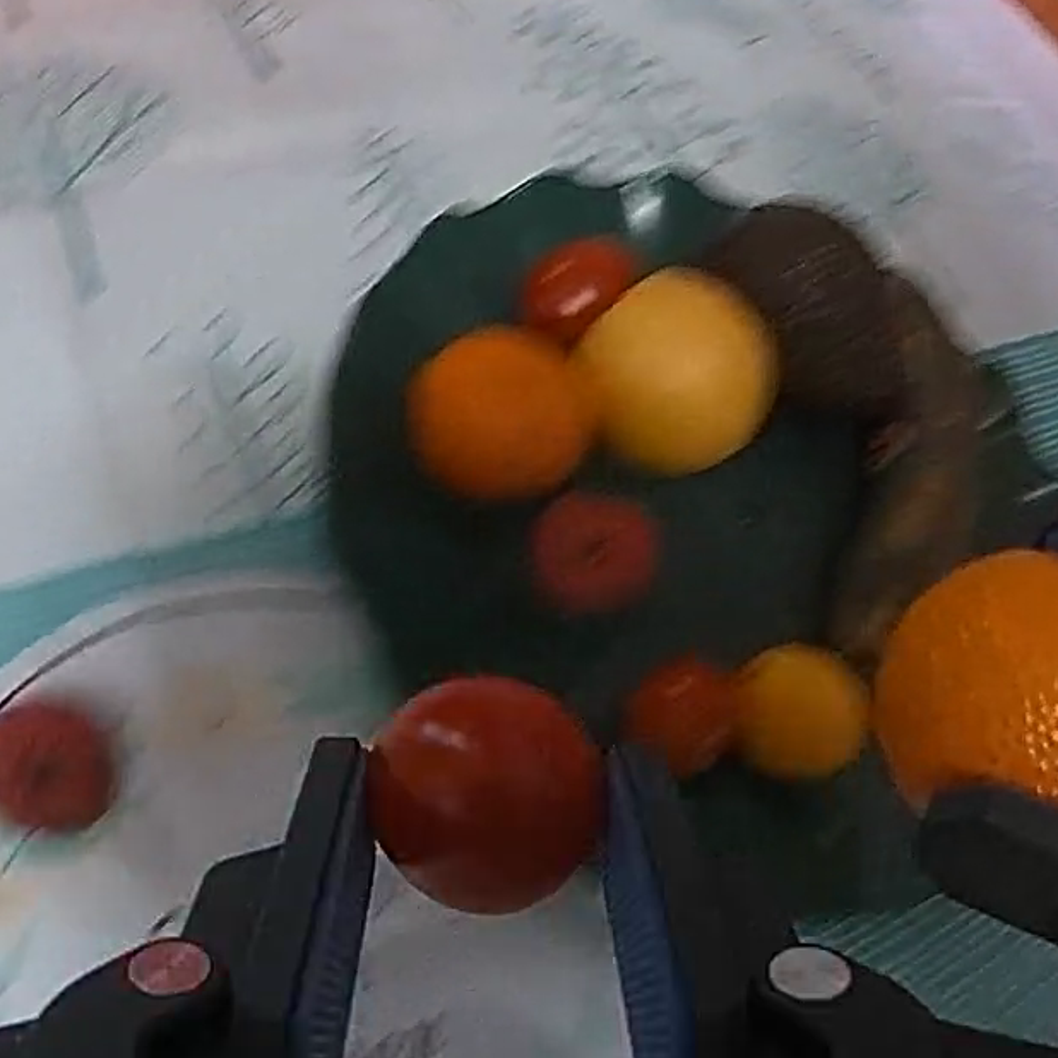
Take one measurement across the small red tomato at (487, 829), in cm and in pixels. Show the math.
Actual size ≈ 2.8 cm
Endpoints: (487, 677), (487, 913)
Apparent size = 913 − 677 = 236 px
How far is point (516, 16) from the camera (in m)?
0.42
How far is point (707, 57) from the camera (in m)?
0.44
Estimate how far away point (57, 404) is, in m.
0.28
